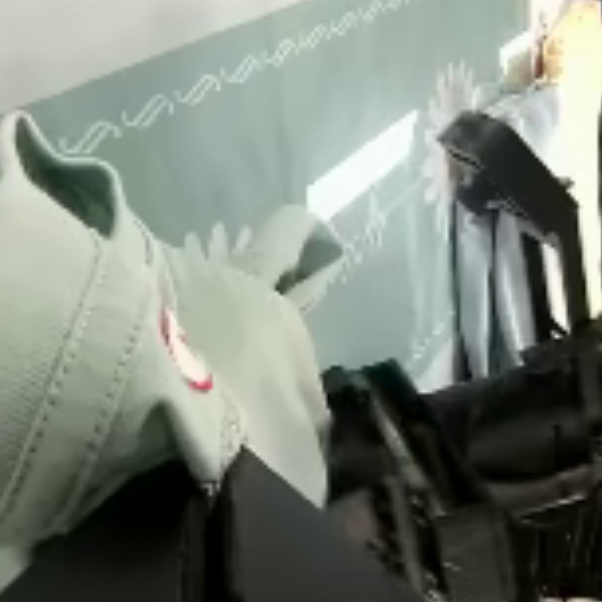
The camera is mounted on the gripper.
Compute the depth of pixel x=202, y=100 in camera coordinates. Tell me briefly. Somewhere near 383 mm.
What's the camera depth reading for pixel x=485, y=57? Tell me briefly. Its depth is about 691 mm.
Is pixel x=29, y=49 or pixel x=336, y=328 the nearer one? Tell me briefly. Closer: pixel x=29, y=49
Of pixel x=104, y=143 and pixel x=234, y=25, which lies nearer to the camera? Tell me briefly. Pixel x=104, y=143 sits closer.
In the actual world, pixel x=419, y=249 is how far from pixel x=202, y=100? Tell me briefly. The distance is about 261 mm.
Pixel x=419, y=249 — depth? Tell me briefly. That's 613 mm.
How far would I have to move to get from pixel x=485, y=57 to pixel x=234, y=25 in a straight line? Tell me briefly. It's about 337 mm.
